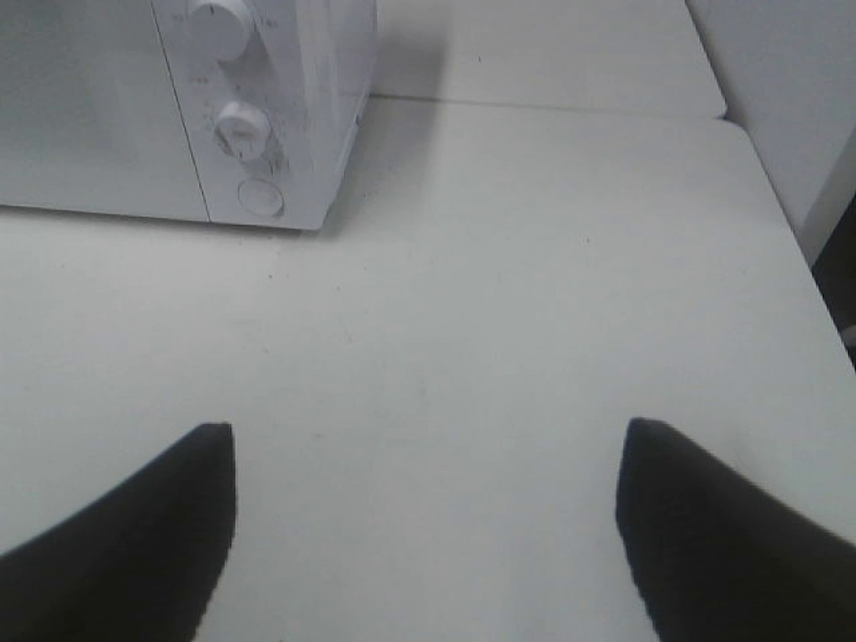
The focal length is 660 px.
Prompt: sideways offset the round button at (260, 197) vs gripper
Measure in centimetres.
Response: 12.3 cm left.

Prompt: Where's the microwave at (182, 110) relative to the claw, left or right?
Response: Left.

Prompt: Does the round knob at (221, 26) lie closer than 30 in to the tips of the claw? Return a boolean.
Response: True

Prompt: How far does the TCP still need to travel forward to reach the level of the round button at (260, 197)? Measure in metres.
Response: 0.419 m.

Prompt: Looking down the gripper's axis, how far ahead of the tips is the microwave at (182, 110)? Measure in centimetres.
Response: 39.5 cm.

